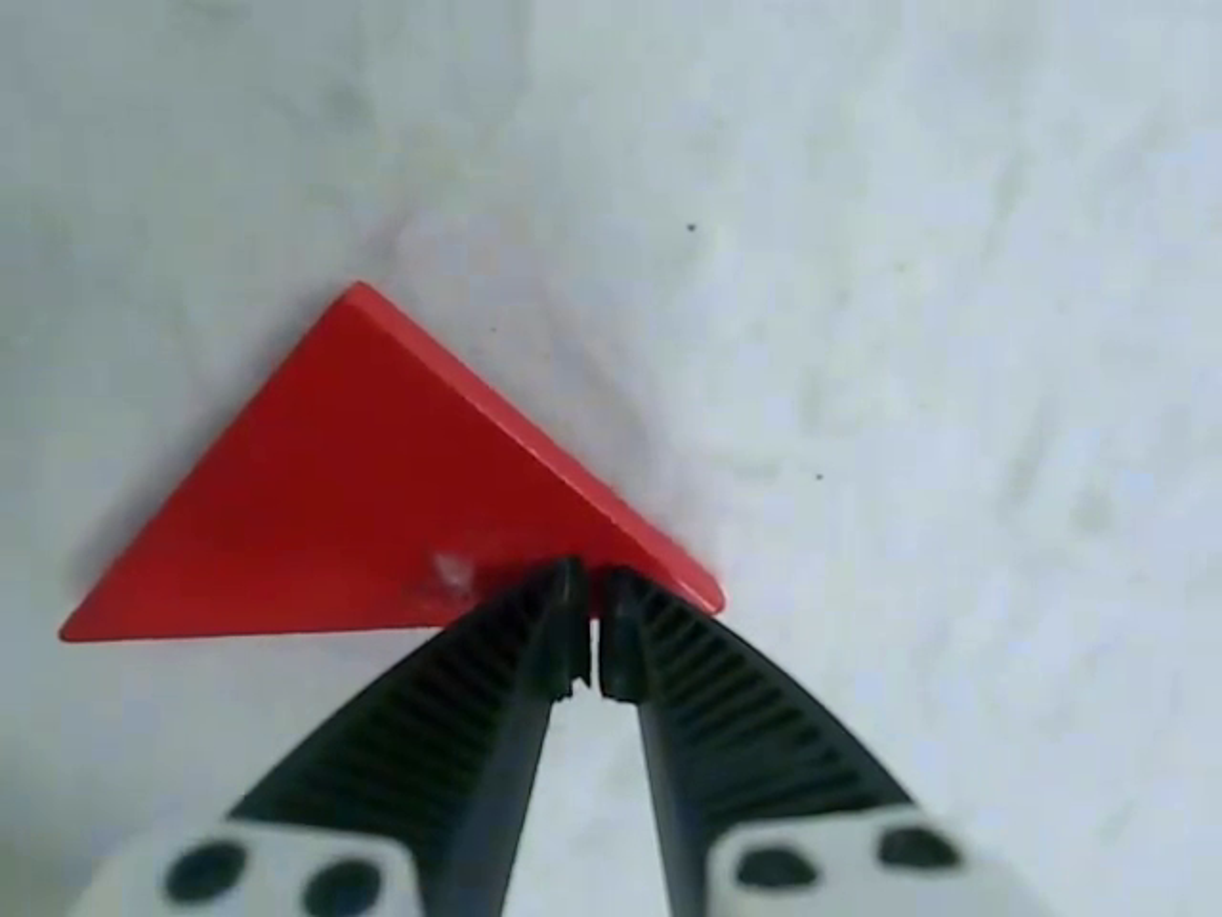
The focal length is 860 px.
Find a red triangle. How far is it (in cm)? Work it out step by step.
Pixel: (379, 491)
Edge pixels: (376, 294), (392, 628)
Size in pixels = sqrt((392 - 376)^2 + (628 - 294)^2) = 334 px
Real size ≈ 4.9 cm
Distance = focal length * real size / size in pixels = 860 * 4.9 / 334 = 12.6 cm
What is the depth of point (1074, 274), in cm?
11.9
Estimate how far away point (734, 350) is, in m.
0.121
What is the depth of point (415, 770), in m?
0.088
